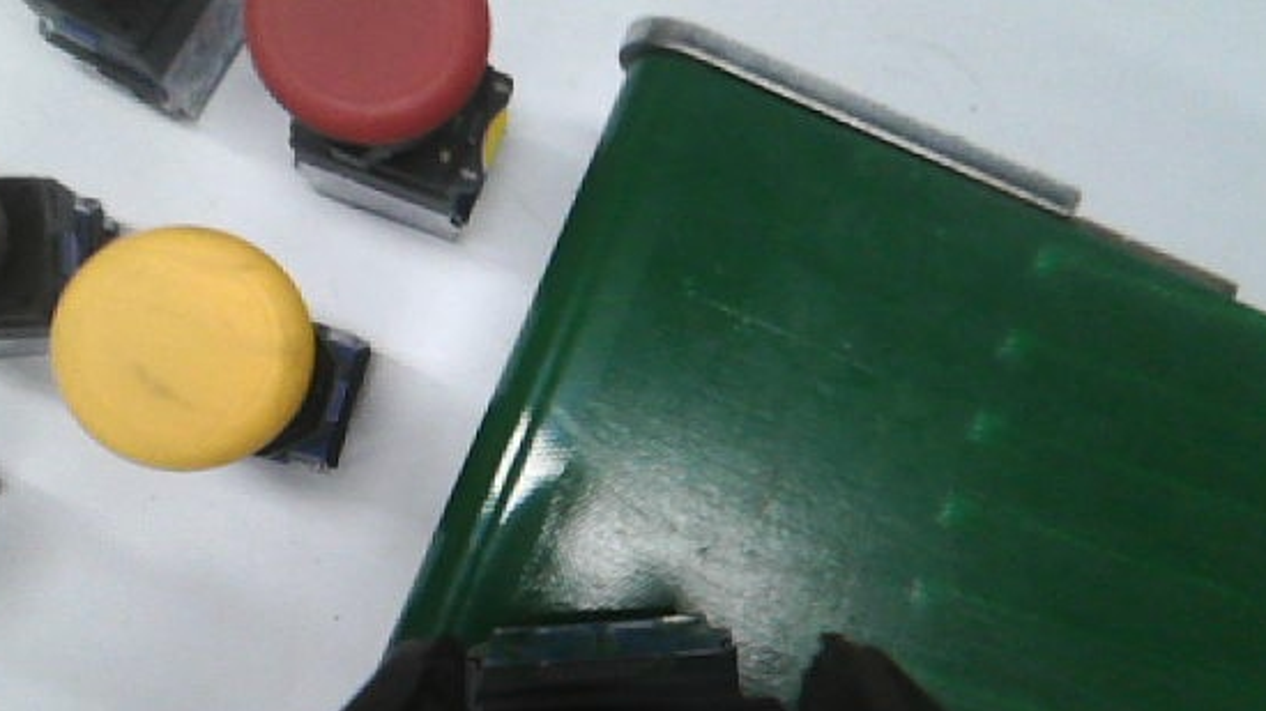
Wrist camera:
the round yellow mushroom-cap button located at (x=180, y=334) est. width - 38 millimetres
the red button located at (x=369, y=47) to the round yellow mushroom-cap button located at (x=180, y=334) dist - 53 millimetres
